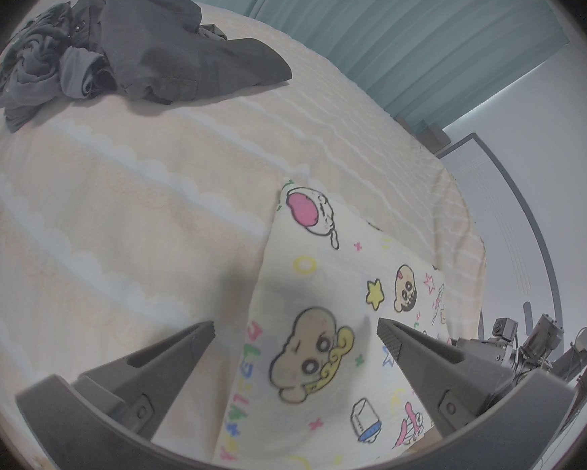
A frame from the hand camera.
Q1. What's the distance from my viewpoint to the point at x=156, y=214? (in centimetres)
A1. 9.4

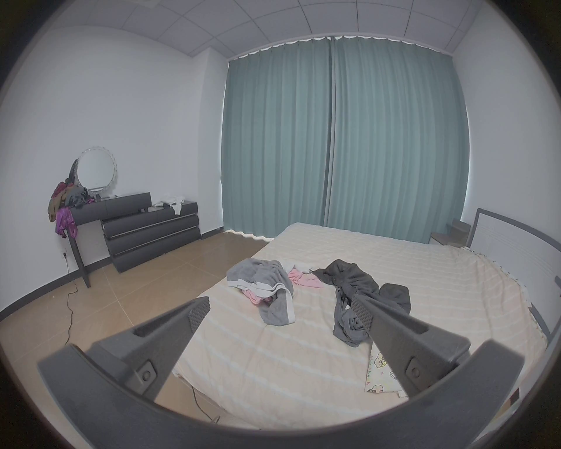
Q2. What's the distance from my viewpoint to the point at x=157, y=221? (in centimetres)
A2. 142.5

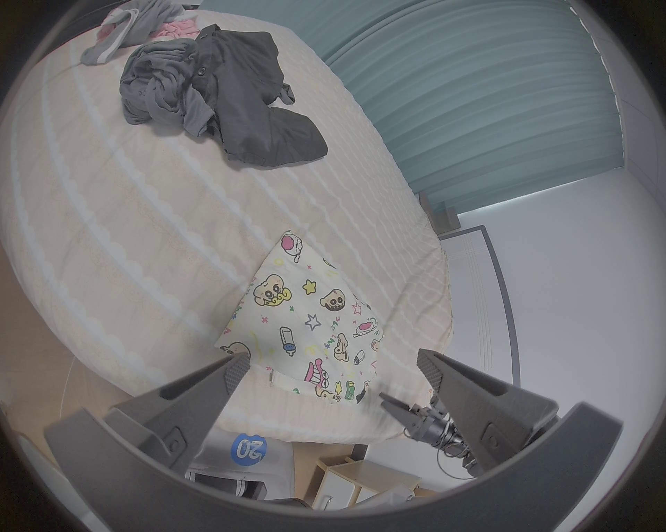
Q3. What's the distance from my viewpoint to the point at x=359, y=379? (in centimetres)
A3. 32.6

